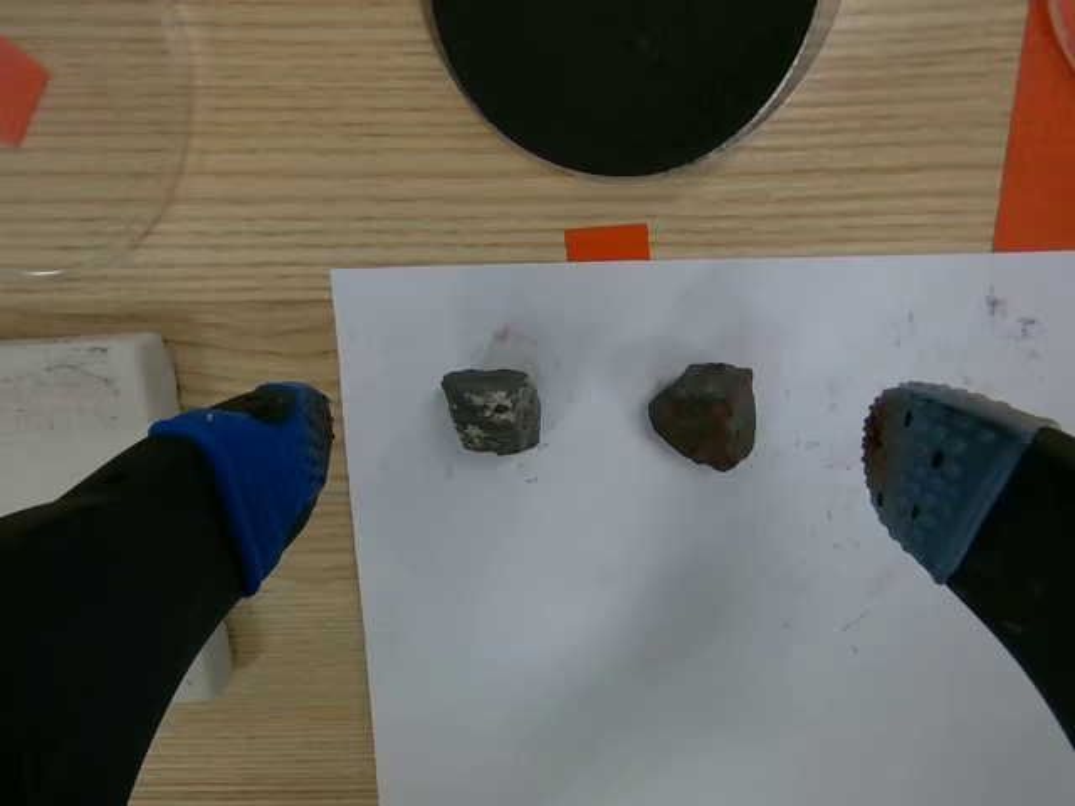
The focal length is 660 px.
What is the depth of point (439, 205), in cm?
15.8
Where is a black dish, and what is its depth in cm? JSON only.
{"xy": [625, 76], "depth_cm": 14.7}
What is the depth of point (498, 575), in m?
0.182
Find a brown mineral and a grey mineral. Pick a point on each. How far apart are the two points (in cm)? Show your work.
Brown mineral: pixel (704, 415), depth: about 15.0 cm
Grey mineral: pixel (491, 412), depth: about 14.6 cm
Gap across the image: about 4.8 cm
Depth gap = 15.0 - 14.6 = 0.4 cm
Total distance = sqrt(gap across the image^2 + depth gap^2) = sqrt(4.8^2 + 0.4^2) = 4.8 cm
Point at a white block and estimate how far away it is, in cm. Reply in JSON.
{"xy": [76, 395], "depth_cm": 15.8}
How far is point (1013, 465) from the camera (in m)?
0.074
